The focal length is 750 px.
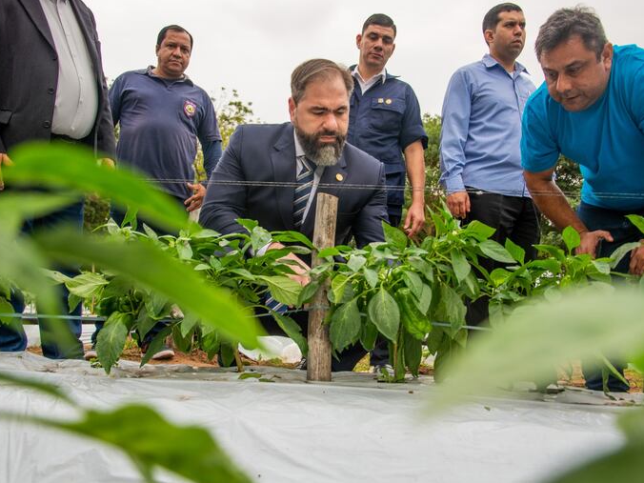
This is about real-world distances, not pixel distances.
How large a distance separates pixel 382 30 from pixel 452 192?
0.85 meters

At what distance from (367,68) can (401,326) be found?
64.6 inches

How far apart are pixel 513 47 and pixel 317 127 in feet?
3.39

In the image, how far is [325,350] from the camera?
2.19 meters

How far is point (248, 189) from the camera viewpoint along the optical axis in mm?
2782

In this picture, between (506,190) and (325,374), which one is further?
(506,190)

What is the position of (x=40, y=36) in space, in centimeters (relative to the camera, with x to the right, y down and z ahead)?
(-97, -70, 259)

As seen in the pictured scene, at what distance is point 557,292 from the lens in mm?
1933

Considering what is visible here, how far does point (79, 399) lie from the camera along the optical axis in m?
1.81

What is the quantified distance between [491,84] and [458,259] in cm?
143

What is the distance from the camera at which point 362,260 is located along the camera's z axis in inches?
79.5

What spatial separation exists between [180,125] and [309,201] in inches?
49.5

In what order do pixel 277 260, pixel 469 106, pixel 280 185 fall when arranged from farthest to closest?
pixel 469 106 → pixel 280 185 → pixel 277 260

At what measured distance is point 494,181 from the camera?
3137 millimetres

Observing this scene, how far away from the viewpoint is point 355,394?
197 centimetres

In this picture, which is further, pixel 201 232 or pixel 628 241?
pixel 628 241

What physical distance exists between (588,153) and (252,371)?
1.34 meters

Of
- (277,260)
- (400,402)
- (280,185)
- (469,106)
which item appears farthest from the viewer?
(469,106)

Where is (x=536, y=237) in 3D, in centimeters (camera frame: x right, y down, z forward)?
(94, -2, 325)

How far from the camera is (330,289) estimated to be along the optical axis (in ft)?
7.09

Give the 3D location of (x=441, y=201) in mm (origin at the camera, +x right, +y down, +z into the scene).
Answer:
(355, -119, 2216)

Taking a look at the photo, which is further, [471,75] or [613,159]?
[471,75]

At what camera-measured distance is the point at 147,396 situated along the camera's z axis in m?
1.87
